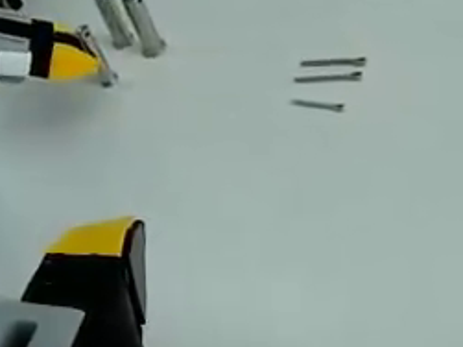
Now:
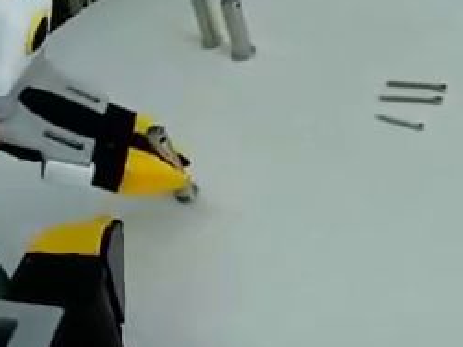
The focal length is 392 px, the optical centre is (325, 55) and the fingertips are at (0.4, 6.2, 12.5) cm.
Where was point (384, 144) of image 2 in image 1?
[305, 132]
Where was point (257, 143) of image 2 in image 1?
[173, 145]
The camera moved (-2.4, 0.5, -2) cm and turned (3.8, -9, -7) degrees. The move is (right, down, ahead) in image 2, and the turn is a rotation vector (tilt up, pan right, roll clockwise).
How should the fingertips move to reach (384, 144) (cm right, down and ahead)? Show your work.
Same point in image 1: (305, 132)
Lens distortion: too large to triangulate
Estimated depth ≈ 28.4 cm
Right of the camera ≈ 4.4 cm
Down from the camera ≈ 6.7 cm
From the fingertips = (right, down, depth) − fingertips = (4.4, 6.7, 28.4) − (0.4, 6.2, 12.5) = (4.0, 0.5, 15.9) cm
Between the fingers? no
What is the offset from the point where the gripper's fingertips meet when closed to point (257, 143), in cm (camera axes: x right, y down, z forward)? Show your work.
Same point in image 1: (173, 145)
Lens distortion: too large to triangulate
Estimated depth ≈ 30.0 cm
Right of the camera ≈ -5.4 cm
Down from the camera ≈ 6.9 cm
From the fingertips = (right, down, depth) − fingertips = (-5.4, 6.9, 30.0) − (0.4, 6.2, 12.5) = (-5.8, 0.7, 17.5) cm
Between the fingers? no
